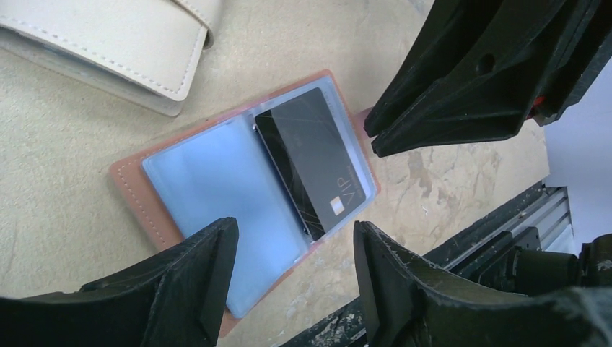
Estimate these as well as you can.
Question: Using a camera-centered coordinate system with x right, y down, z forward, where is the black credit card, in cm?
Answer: (-0.9, -3.0, 19.3)

